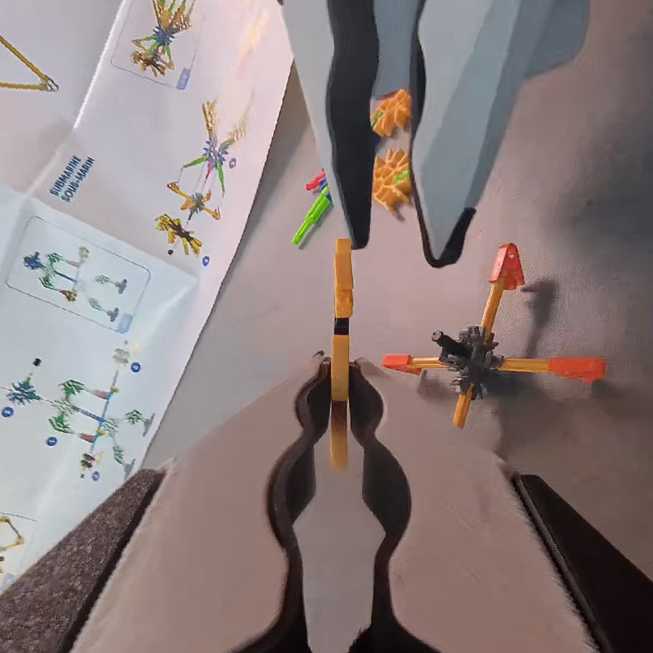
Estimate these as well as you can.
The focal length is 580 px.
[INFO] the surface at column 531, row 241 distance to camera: 20.1 cm
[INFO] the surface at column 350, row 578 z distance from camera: 19.2 cm
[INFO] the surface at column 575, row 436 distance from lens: 15.7 cm
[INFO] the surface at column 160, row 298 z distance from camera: 38.7 cm
